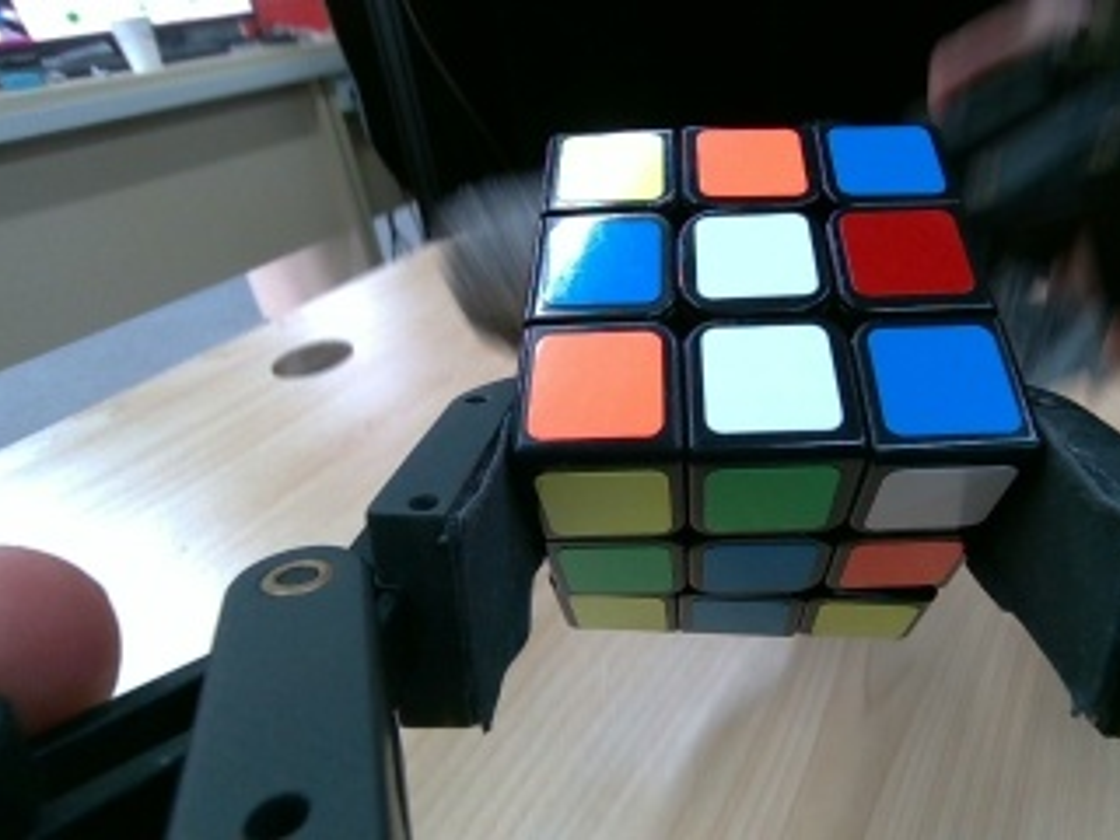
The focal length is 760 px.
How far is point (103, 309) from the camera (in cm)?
142.1
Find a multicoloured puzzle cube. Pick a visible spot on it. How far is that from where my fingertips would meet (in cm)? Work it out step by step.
Where the fingertips would meet: pixel (747, 463), depth ≈ 11.2 cm
Multicoloured puzzle cube: pixel (775, 435), depth ≈ 8.5 cm
Ahead = object depth - fingertip depth = 8.5 - 11.2 = -2.7 cm
Right of the fingertips ≈ 0.0 cm
Down from the fingertips ≈ -0.5 cm
Total distance = √(ahead² + right² + down²) = √((-2.7)² + 0.0² + (-0.5)²) = 2.7 cm
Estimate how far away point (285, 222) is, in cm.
171.6
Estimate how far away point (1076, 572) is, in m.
0.079
